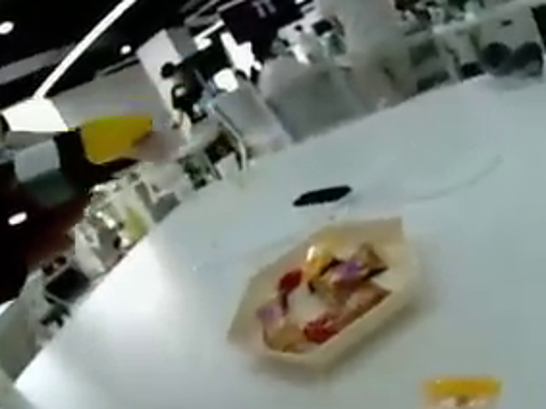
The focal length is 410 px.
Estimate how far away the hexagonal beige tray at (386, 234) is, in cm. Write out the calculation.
Actual size: about 19.7 cm
Edge pixels: (248, 350), (406, 240)
Size in the image = sqrt((406 - 248)^2 + (350 - 240)^2) = 193 px
Distance from the camera = focal length * actual size / size in the image = 410 * 19.7 / 193 = 41.8 cm
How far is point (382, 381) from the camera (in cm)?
29.2
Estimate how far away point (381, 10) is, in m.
2.033
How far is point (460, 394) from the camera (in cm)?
23.3
